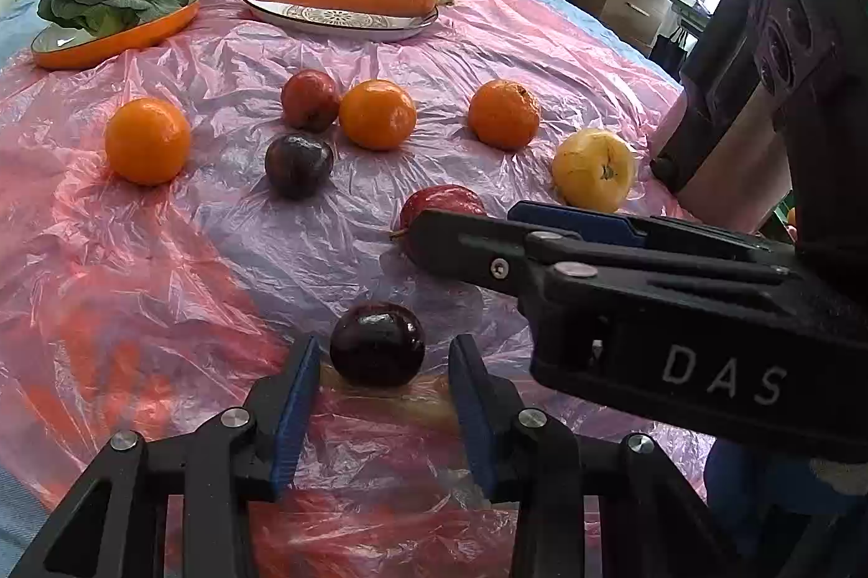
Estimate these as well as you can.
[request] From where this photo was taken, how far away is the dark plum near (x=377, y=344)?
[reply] Approx. 10.9cm.
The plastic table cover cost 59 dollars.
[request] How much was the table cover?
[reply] 59 dollars
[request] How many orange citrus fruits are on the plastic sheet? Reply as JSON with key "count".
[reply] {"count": 3}
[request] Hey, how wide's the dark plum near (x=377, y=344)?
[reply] Approx. 2.9cm.
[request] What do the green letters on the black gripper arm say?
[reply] The letters are white or light grey, not green, and they say "DAS".
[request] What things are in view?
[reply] Various fruits, plates, leafy greens, plastic sheet, black grippers
